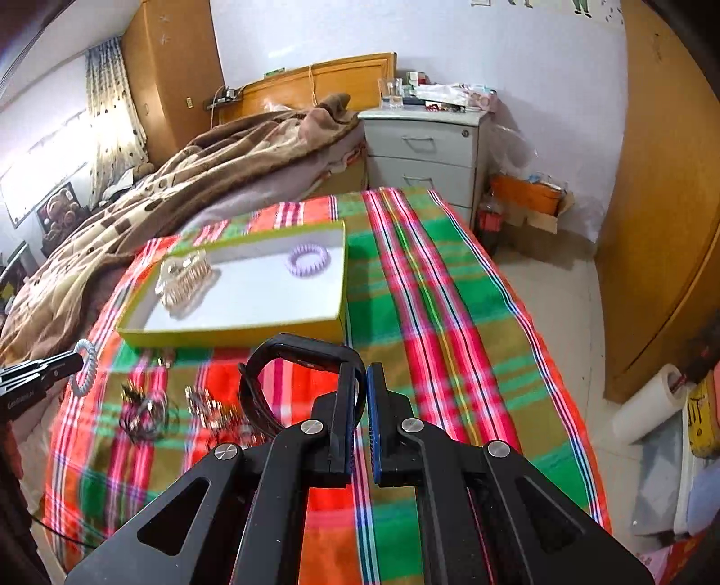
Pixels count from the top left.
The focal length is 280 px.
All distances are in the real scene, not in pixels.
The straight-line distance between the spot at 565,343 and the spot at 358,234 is 82.4 cm.
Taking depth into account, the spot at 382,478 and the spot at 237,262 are 34.0 cm apart.
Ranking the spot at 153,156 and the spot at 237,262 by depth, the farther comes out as the spot at 153,156.
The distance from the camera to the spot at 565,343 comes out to 73.4 cm.
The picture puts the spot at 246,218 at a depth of 42.5 cm.
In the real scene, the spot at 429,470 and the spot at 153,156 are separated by 281.1 cm, point to point.
